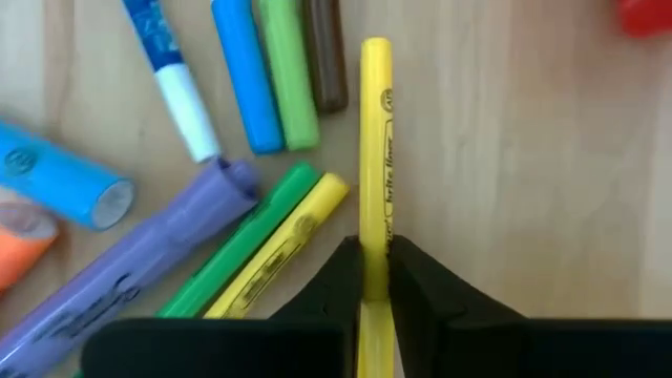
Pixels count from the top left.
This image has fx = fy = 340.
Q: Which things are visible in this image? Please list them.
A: Coloured markers, a black gripper, a wooden surface, a partly visible red object
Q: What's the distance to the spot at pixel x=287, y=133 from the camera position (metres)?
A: 0.104 metres
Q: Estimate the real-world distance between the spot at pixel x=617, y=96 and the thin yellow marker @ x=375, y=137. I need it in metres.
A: 0.087 metres
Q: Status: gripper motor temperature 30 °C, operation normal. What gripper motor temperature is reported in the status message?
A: The reported gripper motor temperature is 30 °C.
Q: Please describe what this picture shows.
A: A black gripper holds a slender yellow marker above a light wooden surface on which several markers of various colours are lying.
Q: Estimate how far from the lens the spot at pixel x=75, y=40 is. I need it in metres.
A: 0.110 metres
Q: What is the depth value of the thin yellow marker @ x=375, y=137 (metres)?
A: 0.093 metres
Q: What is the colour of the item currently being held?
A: Yellow
